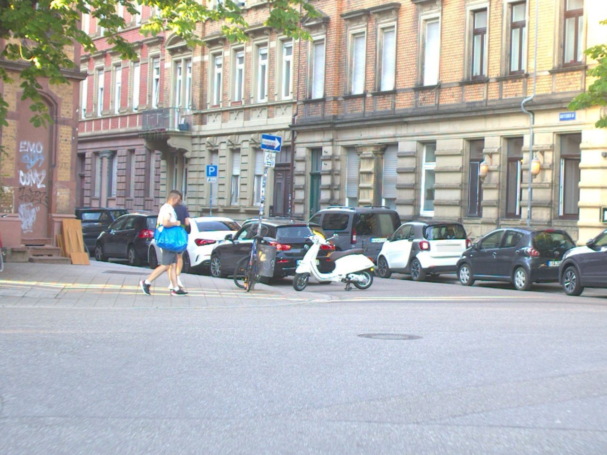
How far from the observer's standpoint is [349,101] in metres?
51.8

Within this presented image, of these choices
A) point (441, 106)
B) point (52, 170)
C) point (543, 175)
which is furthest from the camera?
point (441, 106)

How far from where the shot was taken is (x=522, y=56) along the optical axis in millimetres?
42657

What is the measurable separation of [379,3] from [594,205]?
1419cm

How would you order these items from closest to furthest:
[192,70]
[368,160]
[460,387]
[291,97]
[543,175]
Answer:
[460,387] < [543,175] < [368,160] < [291,97] < [192,70]

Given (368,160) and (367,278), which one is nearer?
(367,278)

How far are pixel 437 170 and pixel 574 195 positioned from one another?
24.6 ft

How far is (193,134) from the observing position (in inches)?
2493

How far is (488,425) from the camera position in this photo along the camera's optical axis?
11329 mm

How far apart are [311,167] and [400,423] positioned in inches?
1701

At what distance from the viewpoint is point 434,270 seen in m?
39.2

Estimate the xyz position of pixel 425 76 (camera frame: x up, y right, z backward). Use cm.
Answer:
(455, 373, -4735)

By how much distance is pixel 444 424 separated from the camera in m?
11.2

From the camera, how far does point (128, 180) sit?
73.6 metres

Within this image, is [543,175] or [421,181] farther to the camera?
[421,181]

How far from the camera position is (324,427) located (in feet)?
36.0

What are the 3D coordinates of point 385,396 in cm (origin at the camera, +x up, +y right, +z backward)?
(-138, 68, -1279)

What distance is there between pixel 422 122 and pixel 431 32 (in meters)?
2.71

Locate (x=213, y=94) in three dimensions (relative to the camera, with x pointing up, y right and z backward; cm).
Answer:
(535, -366, -6317)

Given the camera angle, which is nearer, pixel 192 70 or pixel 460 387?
pixel 460 387

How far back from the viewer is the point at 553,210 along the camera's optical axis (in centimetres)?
4063

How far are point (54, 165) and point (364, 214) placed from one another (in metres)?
9.53

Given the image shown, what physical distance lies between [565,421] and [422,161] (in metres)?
36.0
